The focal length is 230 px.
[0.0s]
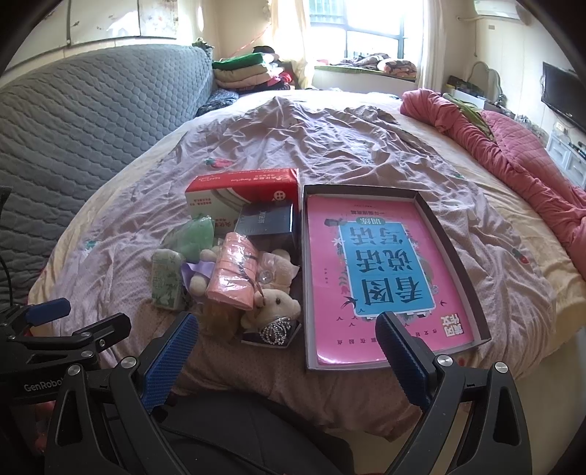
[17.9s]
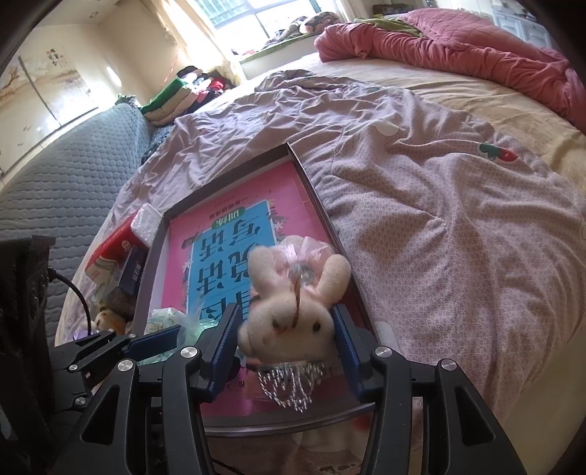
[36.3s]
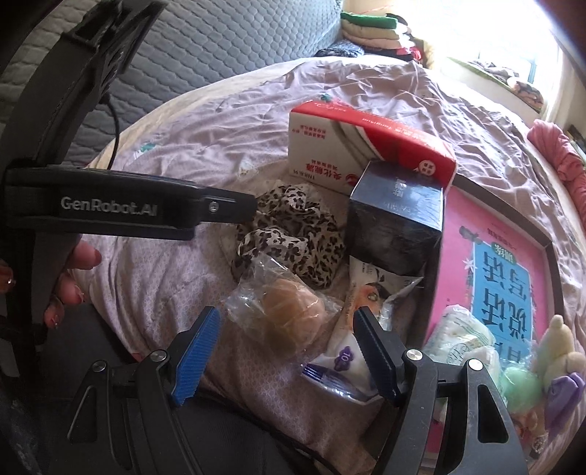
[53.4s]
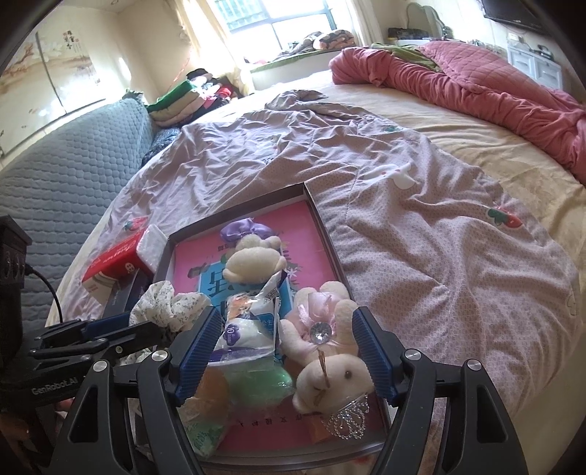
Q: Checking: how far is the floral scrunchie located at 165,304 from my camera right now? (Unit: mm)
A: The camera is 162 millimeters from the floral scrunchie located at 165,304.
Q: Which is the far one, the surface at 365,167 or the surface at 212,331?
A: The more distant is the surface at 365,167.
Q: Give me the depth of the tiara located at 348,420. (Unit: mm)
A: Close to 98 millimeters.
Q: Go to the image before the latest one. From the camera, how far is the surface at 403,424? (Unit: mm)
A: The camera is 42 millimeters from the surface at 403,424.
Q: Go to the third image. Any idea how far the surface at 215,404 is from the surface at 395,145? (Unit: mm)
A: Looks like 270 millimeters.
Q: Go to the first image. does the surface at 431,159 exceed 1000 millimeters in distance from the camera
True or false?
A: false
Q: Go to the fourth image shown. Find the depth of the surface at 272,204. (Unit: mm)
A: Roughly 310 millimeters.
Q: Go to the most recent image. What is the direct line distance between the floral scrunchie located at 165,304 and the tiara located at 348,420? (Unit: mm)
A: roughly 158 millimeters
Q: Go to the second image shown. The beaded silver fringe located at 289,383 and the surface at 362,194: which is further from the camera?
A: The surface at 362,194 is the farther one.
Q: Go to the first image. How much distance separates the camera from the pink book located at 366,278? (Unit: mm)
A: 280 millimeters from the camera.
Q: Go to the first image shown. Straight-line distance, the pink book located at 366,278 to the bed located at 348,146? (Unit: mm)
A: Around 458 millimeters, point to point.
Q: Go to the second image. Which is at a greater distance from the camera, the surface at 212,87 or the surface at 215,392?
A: I think the surface at 212,87.
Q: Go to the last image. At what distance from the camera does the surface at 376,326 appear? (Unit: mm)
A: Around 93 millimeters.
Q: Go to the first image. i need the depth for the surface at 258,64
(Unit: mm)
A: The depth is 1377 millimeters.
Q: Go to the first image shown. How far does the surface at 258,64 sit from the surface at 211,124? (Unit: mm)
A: Straight line: 1273 millimeters.
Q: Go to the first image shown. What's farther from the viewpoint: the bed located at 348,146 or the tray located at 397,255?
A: The bed is the more distant one.
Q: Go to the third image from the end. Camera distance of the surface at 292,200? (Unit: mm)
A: Roughly 246 millimeters.
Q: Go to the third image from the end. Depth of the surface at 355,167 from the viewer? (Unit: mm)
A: 215 millimeters or so.
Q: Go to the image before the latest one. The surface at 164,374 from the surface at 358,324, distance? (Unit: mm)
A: About 92 millimeters apart.
